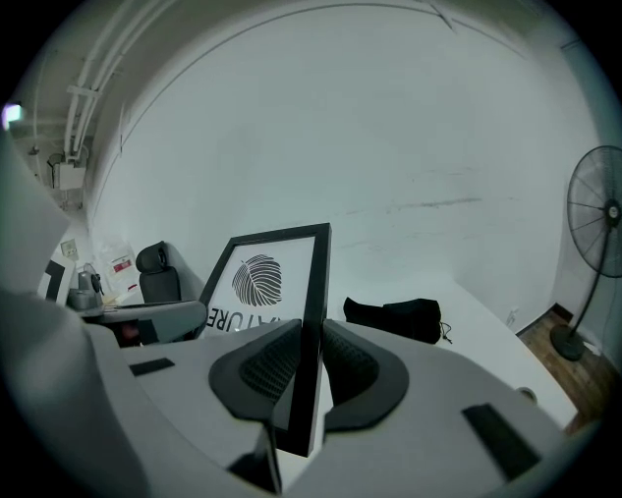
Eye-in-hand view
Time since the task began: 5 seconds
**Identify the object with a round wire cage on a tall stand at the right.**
A black pedestal fan

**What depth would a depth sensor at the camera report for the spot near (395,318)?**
350 mm

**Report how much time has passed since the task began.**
5 seconds have passed since the task began.

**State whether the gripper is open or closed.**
The gripper is nearly closed, with its fingers around the edge of a frame.

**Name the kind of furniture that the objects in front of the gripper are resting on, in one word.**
Table

